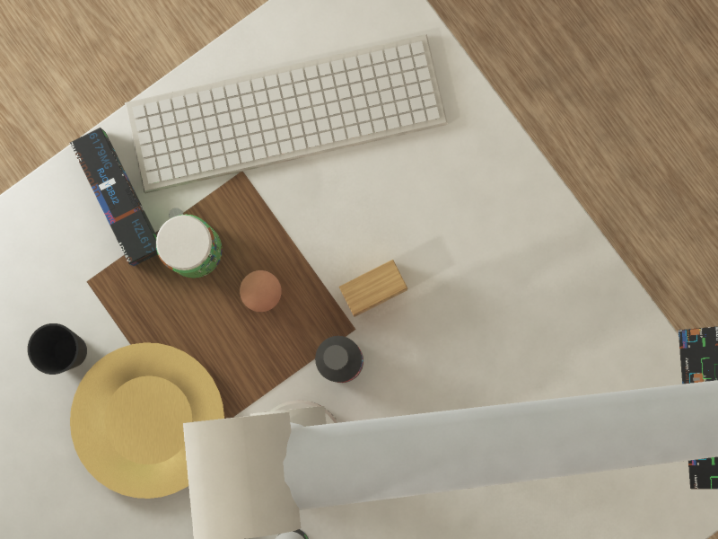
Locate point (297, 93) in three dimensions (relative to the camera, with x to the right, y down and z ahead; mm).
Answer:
(-86, -245, 2106)

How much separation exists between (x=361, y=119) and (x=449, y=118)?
12.4 centimetres

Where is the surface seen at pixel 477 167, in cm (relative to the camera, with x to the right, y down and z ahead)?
(16.6, -14.2, 210.9)

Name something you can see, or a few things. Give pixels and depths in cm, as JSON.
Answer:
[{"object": "cup", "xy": [56, 349], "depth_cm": 209.8}, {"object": "block", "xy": [373, 287], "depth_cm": 205.1}]

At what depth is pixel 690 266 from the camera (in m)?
2.978

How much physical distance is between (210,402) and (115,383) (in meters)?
0.135

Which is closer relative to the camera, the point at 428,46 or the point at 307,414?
the point at 307,414

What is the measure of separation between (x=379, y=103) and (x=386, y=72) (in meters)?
0.045

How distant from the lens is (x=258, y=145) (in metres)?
2.102

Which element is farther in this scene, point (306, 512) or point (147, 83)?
point (147, 83)

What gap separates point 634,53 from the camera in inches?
118.69

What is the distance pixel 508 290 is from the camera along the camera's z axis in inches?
82.45

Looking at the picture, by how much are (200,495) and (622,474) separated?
92.2 centimetres

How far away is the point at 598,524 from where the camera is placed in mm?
2066

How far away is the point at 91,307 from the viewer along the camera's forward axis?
210.6cm

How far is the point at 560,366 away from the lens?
6.838 ft

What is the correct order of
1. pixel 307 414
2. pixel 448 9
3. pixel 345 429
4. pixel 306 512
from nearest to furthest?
1. pixel 345 429
2. pixel 307 414
3. pixel 306 512
4. pixel 448 9

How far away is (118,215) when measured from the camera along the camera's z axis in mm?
2073
